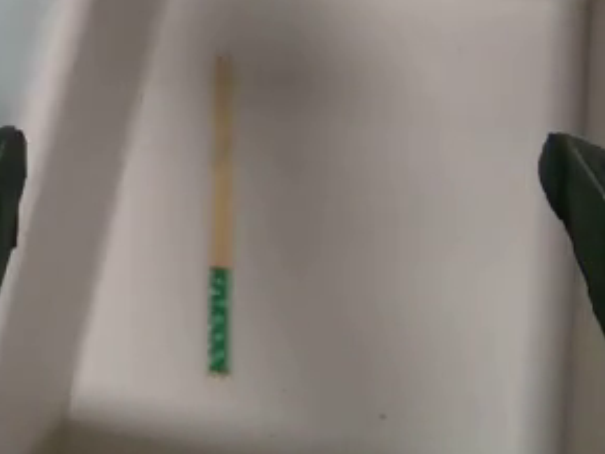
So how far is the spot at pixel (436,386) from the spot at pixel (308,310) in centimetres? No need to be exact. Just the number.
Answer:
10
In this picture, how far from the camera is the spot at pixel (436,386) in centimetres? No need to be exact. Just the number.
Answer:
47
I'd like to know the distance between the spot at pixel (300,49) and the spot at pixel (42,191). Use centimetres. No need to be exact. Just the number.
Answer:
21
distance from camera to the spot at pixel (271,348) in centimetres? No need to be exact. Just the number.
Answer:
48
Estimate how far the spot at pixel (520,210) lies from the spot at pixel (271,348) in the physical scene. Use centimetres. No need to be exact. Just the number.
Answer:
20
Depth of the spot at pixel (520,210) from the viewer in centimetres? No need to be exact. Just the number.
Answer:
49
